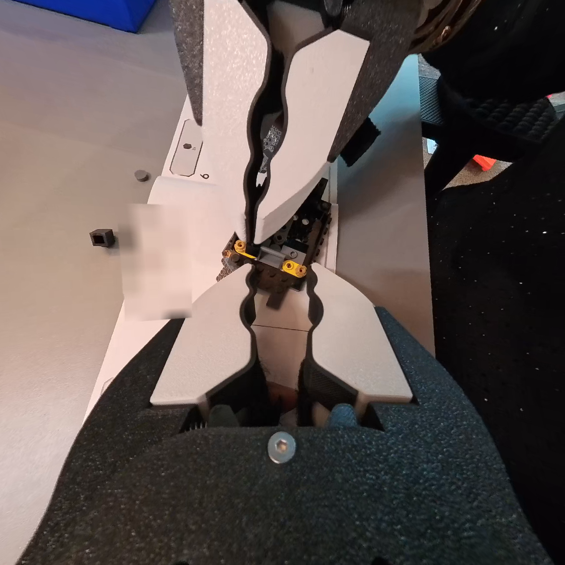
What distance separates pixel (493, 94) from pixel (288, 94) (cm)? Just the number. 24.5
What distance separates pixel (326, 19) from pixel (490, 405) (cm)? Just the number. 20.3
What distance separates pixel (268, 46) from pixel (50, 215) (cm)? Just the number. 16.0
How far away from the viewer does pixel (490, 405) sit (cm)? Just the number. 13.6
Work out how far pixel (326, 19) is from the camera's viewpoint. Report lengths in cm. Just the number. 8.9
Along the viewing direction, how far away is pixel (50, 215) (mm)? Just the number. 149
